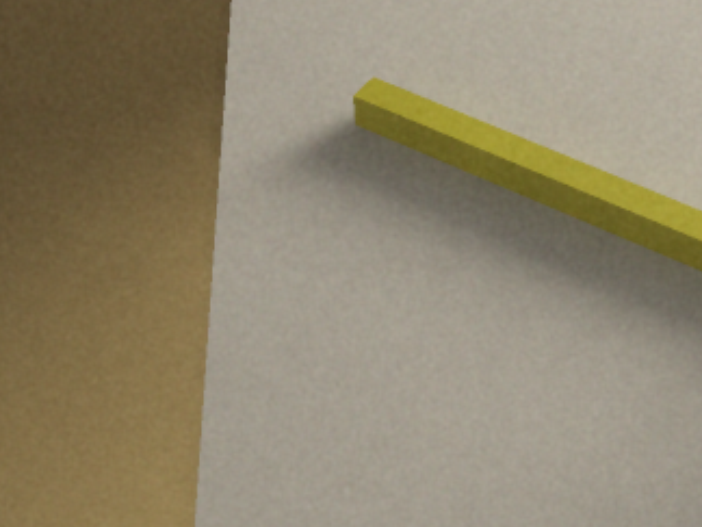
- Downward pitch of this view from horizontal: 45°
